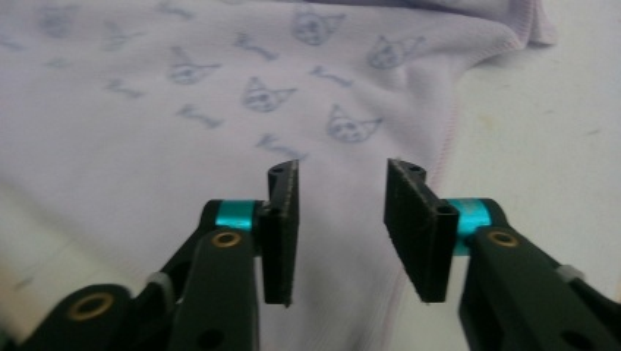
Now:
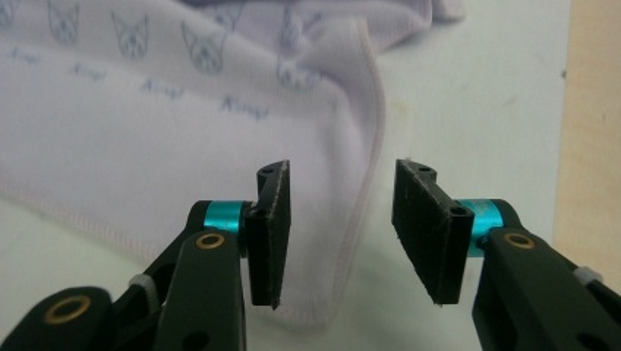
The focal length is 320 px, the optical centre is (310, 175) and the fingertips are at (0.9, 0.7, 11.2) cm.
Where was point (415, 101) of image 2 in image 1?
[500, 117]
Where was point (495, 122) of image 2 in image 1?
[577, 148]
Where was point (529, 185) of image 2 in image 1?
[605, 211]
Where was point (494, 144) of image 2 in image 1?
[574, 168]
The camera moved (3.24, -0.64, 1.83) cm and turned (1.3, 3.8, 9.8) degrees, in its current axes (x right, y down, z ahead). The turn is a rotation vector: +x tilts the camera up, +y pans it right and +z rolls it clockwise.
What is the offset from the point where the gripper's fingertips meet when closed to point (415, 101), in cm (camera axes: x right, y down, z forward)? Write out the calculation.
In image 1: (500, 117)
Lens distortion: small
Without the rotation = (500, 117) rotated by (-1.3, -3.8, -9.8) degrees = (460, 98)
Parallax in x = 460 - 415 = 45 px
Pixels from centre = 460 - 310 = 150 px
Depth = (focal length * move right - pixels from centre * move ahead) / parallax = (320 * 3.24 - 150 * 1.83) / 45 = (1036.8 - 274.5) / 45 = 762.3 / 45 = 16.9 cm
Right of the camera = (x - centre x) * depth / focal length = (415 - 310) * 16.9 / 320 = 5.5 cm
Down from the camera = (y - centre y) * depth / focal length = (101 - 175) * 16.9 / 320 = -3.9 cm
From the fingertips = (right, down, depth) - fingertips = (5.5, -3.9, 16.9) - (0.9, 0.7, 11.2) = (4.6, -4.6, 5.7) cm
Between the fingers? no
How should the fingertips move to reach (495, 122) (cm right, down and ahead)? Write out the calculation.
In image 1: (577, 148)
Lens distortion: small
Without the rotation = (577, 148) rotated by (-1.3, -3.8, -9.8) degrees = (535, 116)
Parallax in x = 535 - 495 = 40 px
Pixels from centre = 535 - 310 = 225 px
Depth = (focal length * move right - pixels from centre * move ahead) / parallax = (320 * 3.24 - 225 * 1.83) / 40 = (1036.8 - 411.75) / 40 = 625.05 / 40 = 15.6 cm
Right of the camera = (x - centre x) * depth / focal length = (495 - 310) * 15.6 / 320 = 9.0 cm
Down from the camera = (y - centre y) * depth / focal length = (122 - 175) * 15.6 / 320 = -2.6 cm
From the fingertips = (right, down, depth) - fingertips = (9.0, -2.6, 15.6) - (0.9, 0.7, 11.2) = (8.1, -3.3, 4.4) cm
Between the fingers? no
